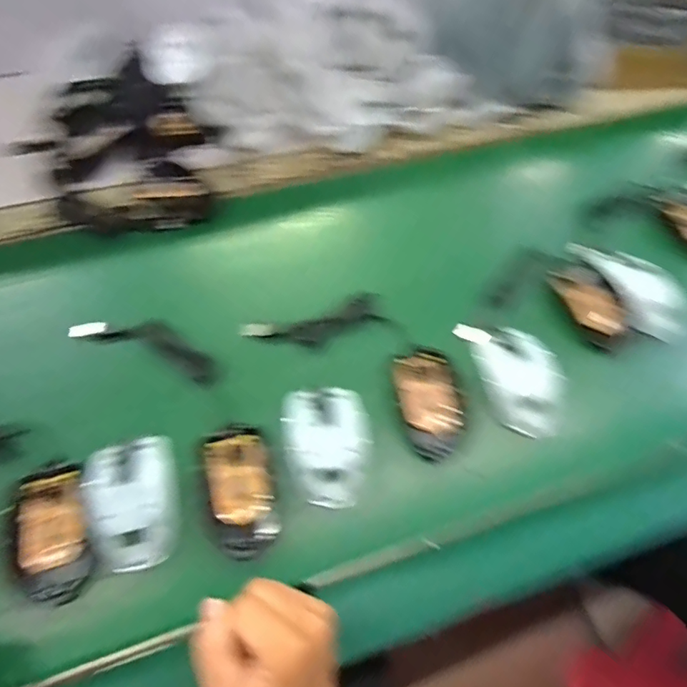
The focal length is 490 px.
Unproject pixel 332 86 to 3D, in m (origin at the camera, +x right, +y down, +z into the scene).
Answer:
(-0.014, -0.307, 0.571)

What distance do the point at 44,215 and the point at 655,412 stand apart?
25.53 inches

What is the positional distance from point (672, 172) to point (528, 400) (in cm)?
39.2

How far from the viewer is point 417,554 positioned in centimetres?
40.4

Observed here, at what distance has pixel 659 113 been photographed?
0.668 m

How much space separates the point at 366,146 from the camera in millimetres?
585

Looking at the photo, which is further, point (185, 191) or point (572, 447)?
point (185, 191)

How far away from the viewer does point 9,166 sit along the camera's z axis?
0.559 metres

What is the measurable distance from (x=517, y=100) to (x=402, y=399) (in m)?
0.431

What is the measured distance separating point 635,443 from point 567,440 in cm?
5.7

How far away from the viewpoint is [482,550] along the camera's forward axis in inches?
16.18

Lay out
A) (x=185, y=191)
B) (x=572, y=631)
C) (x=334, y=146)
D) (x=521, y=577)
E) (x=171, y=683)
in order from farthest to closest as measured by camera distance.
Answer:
(x=572, y=631) > (x=334, y=146) > (x=185, y=191) > (x=521, y=577) > (x=171, y=683)

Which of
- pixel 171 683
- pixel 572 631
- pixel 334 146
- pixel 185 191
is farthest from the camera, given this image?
pixel 572 631

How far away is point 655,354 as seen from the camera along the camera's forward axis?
51.0cm

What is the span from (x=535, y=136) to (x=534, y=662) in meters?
1.100

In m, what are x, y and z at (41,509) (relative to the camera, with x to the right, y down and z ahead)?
(-0.236, 0.129, 0.381)

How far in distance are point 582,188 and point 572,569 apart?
0.431 m

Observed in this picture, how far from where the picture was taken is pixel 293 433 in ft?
1.377

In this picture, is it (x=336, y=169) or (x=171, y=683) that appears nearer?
(x=171, y=683)

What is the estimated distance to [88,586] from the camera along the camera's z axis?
37.1 centimetres

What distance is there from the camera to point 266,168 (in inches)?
22.59

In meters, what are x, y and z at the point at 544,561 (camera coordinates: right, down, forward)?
(0.161, 0.175, 0.406)

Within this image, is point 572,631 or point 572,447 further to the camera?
point 572,631
